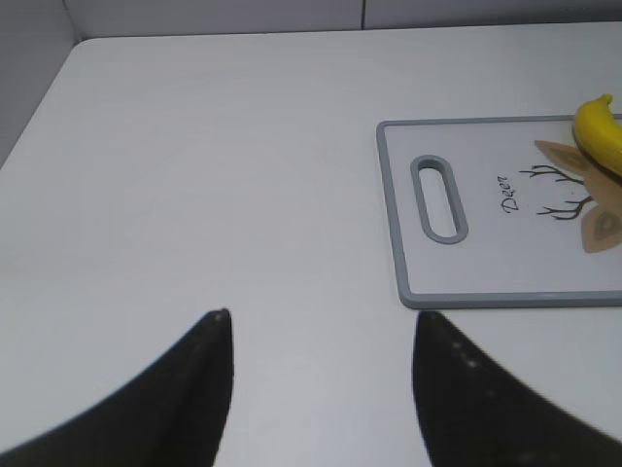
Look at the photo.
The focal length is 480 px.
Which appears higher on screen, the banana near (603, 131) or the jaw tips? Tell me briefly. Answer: In the frame, the banana near (603, 131) appears higher than the jaw tips.
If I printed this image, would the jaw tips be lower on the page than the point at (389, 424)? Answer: No.
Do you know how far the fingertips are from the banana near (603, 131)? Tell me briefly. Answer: The gap from the gripper tips to the banana near (603, 131) is around 44.5 cm.
